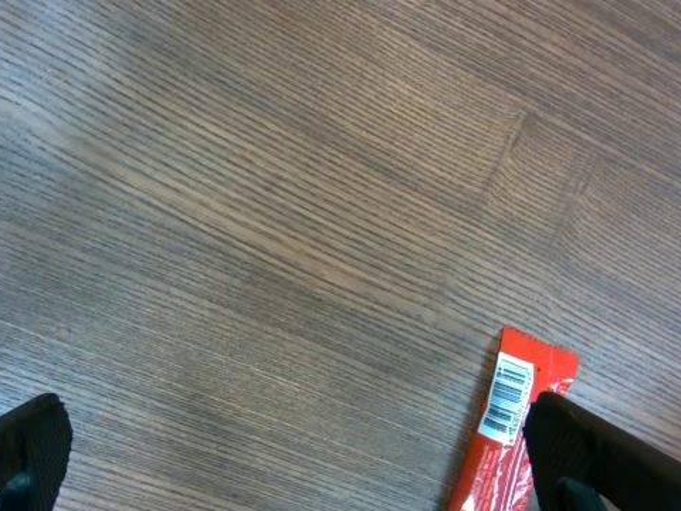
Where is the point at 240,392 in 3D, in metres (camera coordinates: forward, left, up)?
(0.165, 0.037, -0.050)

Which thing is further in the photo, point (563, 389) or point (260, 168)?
point (563, 389)

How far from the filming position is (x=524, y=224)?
189 millimetres

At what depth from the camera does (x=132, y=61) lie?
15.2 centimetres

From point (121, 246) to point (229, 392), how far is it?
0.212 ft

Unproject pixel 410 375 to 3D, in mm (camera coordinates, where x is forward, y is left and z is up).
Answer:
(180, -27, -46)

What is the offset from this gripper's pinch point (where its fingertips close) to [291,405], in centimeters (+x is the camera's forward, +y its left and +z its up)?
(7.5, 0.9, -2.1)

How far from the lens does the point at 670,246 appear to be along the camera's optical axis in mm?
205

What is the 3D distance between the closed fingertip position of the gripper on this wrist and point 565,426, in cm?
5.0

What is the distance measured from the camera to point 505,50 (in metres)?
0.184

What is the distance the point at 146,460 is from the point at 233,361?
47 millimetres

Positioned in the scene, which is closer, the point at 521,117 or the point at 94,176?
the point at 94,176

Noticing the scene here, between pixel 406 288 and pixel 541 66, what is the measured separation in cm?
10.3

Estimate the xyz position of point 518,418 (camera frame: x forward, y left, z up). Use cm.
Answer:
(18.4, -6.8, -6.3)

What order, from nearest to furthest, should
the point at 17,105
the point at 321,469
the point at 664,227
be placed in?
the point at 17,105, the point at 321,469, the point at 664,227

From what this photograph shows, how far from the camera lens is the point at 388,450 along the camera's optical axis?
0.587 ft

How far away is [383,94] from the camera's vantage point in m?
0.173

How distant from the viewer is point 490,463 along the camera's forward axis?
182 mm

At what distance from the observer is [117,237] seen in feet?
0.502

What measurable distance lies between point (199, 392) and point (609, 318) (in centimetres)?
16.7

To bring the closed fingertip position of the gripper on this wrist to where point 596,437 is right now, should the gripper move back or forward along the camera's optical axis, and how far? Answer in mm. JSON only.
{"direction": "back", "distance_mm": 17}

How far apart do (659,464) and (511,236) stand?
0.126m

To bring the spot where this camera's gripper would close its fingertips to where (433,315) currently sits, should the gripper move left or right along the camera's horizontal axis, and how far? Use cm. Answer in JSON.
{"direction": "right", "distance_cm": 4.4}

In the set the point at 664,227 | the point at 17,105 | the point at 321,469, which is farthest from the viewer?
the point at 664,227

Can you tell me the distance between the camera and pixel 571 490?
0.086 meters

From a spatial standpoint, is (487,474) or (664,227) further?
(664,227)

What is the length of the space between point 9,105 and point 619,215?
23.3 cm
